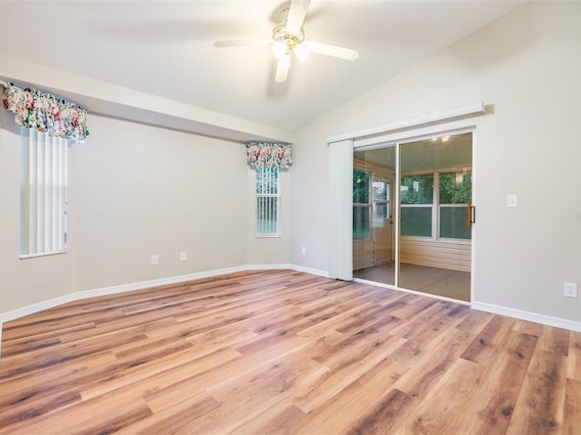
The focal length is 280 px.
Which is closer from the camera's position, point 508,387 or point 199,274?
point 508,387

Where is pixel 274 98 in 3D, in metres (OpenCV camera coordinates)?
(-0.22, -1.62, 3.81)

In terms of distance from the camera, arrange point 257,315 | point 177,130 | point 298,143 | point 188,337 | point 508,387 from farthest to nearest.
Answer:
1. point 298,143
2. point 177,130
3. point 257,315
4. point 188,337
5. point 508,387

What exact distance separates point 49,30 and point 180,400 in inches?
118

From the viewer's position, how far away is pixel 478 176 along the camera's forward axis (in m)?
3.08

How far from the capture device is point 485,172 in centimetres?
302

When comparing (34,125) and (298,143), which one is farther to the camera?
(298,143)

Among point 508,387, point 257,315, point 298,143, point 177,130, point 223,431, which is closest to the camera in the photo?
point 223,431

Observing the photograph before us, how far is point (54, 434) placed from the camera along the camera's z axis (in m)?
1.27

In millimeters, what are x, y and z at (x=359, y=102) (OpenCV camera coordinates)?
(993, -1663, 4063)

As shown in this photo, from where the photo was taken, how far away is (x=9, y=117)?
2.62 metres

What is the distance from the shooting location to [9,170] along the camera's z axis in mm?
2632

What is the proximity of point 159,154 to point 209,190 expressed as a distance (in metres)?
0.88

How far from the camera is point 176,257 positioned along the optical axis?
13.1ft

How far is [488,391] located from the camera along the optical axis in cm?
166

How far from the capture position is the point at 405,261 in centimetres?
512

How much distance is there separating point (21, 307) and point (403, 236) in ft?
15.5

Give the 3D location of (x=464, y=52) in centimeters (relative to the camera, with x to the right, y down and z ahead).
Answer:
(193, -184, 315)

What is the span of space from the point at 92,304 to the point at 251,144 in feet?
10.2

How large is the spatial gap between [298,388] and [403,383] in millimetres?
646

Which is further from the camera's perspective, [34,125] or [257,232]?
[257,232]

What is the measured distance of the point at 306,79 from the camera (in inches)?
138

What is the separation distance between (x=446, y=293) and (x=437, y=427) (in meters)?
2.53
